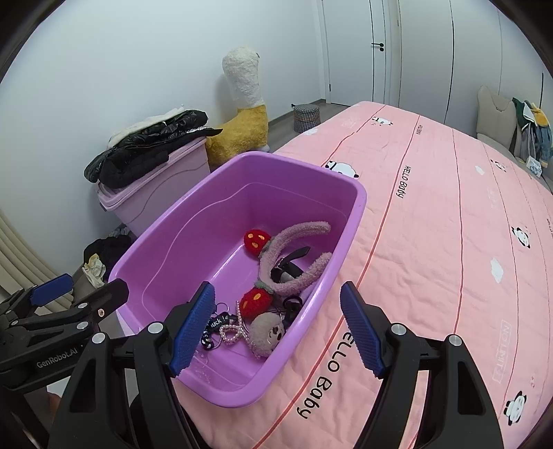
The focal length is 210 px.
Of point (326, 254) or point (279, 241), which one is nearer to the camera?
point (326, 254)

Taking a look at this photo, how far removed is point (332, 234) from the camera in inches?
15.86

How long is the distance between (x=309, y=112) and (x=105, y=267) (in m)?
2.080

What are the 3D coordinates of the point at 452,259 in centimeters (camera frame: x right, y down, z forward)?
(43.2, 5.8, 39.2)

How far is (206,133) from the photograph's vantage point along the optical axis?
1.067 meters

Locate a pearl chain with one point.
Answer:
(235, 328)

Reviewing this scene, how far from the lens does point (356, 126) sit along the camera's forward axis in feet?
2.803

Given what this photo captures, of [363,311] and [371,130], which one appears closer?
[363,311]

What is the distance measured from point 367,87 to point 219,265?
9.497ft

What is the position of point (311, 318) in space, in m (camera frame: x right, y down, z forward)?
(0.032, 0.079, 0.191)

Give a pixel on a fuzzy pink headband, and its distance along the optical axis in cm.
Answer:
[283, 238], 43.6 cm

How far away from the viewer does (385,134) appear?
2.605ft

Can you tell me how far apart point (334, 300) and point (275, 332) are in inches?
5.44

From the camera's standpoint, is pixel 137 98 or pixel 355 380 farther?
pixel 137 98

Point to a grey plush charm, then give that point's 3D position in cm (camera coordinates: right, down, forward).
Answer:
(266,333), at (-1.6, 14.5, 29.2)

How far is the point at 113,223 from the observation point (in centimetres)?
124.0

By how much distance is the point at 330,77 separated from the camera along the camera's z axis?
7.538ft

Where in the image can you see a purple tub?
(346, 225)

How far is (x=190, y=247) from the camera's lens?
354mm

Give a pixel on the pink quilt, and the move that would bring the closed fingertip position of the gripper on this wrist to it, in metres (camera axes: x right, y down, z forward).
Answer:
[432,242], offset (0.388, -0.021, 0.302)

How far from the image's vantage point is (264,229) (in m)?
0.500

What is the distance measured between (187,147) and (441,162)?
122.8 centimetres
